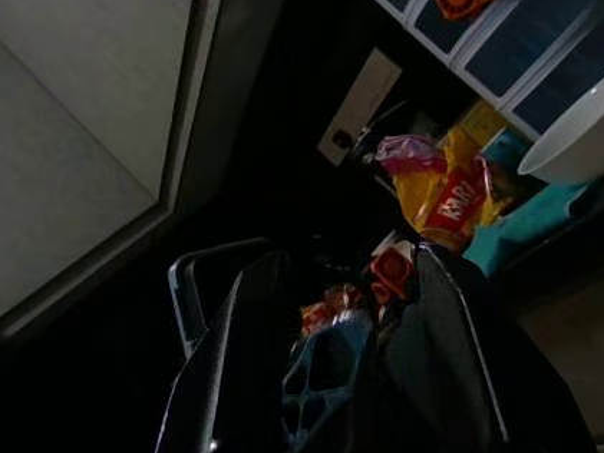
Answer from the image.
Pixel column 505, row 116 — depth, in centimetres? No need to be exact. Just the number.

90

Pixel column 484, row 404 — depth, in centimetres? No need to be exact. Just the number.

7

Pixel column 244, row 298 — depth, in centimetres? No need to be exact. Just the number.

9

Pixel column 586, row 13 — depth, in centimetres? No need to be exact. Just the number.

78

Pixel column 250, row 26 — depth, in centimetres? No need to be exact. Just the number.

102

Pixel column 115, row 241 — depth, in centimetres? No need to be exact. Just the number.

138

